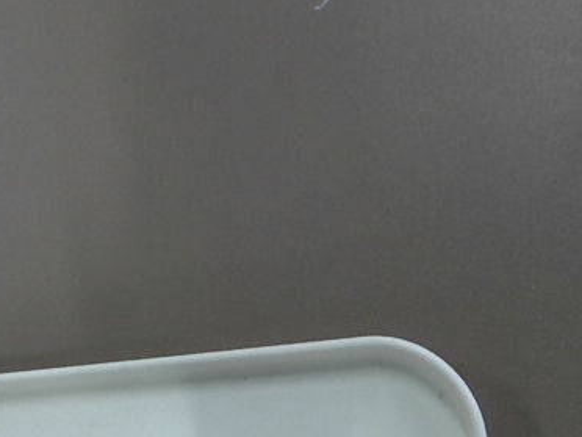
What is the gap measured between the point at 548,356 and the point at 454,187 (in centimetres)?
6.6

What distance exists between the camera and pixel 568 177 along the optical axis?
0.251 m

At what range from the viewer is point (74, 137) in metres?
0.315

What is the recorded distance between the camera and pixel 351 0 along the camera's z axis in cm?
28.7

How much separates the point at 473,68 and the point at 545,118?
0.104 ft

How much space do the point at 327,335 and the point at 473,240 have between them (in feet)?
0.204

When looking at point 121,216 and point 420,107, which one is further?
point 121,216

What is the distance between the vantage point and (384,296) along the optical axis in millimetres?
262

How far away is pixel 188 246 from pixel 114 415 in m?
0.073

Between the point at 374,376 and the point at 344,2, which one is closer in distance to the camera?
the point at 374,376

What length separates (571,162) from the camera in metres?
0.252

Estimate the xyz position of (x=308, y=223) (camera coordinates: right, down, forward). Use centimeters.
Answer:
(0.7, 0.2, 27.5)

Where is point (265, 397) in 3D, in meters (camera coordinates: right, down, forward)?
(-0.010, 0.066, 0.266)

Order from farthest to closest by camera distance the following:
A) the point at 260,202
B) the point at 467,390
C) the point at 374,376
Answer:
the point at 260,202 → the point at 374,376 → the point at 467,390

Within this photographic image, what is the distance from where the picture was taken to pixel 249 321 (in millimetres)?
275

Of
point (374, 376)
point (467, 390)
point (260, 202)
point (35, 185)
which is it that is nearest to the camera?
point (467, 390)

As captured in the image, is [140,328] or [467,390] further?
[140,328]

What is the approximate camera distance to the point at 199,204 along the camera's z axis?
291 mm

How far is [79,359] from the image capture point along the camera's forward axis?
0.294m

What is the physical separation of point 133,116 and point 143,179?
2.8 cm

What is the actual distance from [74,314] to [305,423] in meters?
0.109

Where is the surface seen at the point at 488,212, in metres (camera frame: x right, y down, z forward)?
(0.069, -0.002, 0.257)

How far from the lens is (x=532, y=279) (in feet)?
0.814
